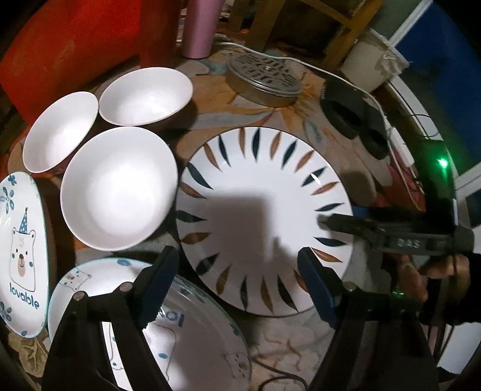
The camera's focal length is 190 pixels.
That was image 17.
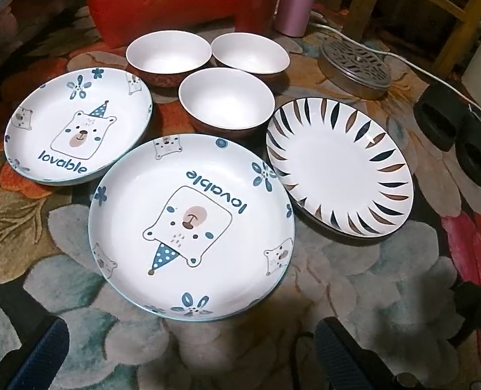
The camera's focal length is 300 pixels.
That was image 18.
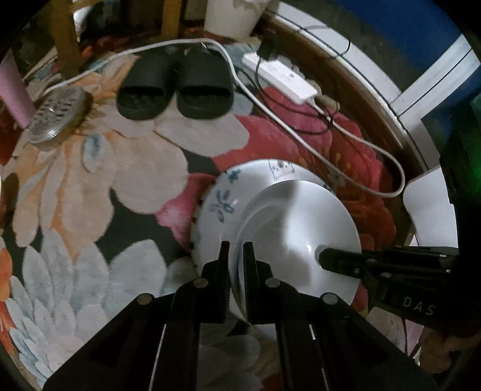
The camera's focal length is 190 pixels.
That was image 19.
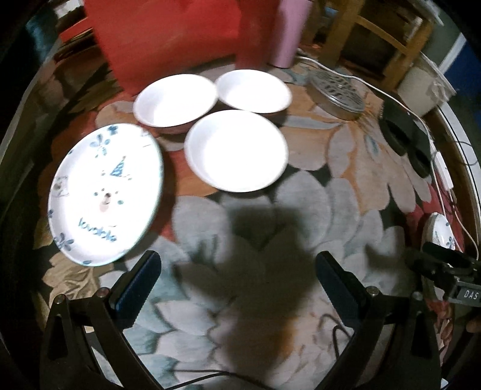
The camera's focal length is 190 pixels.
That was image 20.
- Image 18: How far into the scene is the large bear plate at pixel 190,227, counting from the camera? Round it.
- approximately 28 centimeters
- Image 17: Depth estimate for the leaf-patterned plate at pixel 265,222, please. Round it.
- approximately 19 centimeters
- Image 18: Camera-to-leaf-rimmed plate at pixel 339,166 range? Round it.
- approximately 36 centimeters
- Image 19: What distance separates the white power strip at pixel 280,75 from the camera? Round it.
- approximately 33 centimeters
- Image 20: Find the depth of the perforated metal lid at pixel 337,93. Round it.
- approximately 28 centimeters
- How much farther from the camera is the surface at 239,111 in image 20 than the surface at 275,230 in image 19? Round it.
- 6 centimeters
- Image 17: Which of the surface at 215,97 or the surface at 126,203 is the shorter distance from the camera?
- the surface at 126,203
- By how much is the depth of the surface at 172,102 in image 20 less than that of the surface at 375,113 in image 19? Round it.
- 11 centimeters
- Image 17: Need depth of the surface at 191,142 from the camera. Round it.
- approximately 21 centimeters
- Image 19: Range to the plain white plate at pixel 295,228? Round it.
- approximately 15 centimeters
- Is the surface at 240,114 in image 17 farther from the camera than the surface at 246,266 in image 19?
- yes
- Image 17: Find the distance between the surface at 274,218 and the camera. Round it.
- approximately 20 centimeters
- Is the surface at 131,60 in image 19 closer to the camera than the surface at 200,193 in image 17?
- no
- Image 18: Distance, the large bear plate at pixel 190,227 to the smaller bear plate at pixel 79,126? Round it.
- approximately 19 centimeters
